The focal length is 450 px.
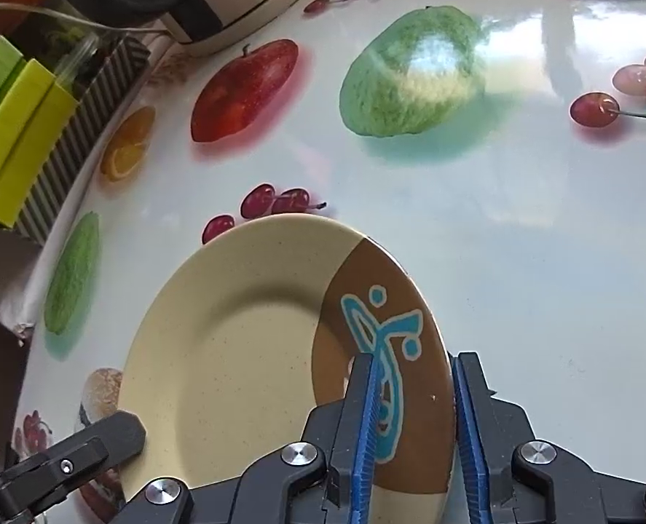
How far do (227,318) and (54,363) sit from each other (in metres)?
0.184

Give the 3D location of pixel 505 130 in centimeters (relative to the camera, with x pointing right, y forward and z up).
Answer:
(6.8, 15.5, 5.0)

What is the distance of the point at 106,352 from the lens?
0.765 feet

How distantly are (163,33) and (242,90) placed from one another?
0.263 metres

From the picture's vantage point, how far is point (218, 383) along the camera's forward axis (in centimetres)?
16.7

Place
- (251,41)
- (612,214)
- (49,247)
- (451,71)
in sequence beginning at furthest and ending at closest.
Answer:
1. (49,247)
2. (251,41)
3. (451,71)
4. (612,214)

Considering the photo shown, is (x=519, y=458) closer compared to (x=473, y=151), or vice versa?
(x=519, y=458)

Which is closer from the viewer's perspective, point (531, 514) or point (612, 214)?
point (531, 514)

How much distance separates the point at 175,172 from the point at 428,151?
0.531 ft

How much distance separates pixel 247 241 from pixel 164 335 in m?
0.057

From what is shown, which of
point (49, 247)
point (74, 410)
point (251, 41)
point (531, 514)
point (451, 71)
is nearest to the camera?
point (531, 514)

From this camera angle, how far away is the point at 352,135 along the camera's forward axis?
0.194 meters

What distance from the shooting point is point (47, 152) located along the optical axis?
381 mm

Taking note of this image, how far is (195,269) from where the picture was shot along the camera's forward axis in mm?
182

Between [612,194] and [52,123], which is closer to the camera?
[612,194]

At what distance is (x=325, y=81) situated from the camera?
0.223 m

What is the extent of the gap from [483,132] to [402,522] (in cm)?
13.9

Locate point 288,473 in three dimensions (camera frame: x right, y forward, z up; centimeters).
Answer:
(-0.8, 7.7, -3.9)

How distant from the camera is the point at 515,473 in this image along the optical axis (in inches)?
2.77

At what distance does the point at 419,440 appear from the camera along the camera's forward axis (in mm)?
110

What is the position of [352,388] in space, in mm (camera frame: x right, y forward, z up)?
(7, 105, -31)

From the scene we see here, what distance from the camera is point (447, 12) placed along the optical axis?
20.1 centimetres

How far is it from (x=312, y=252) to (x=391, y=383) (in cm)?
5.4
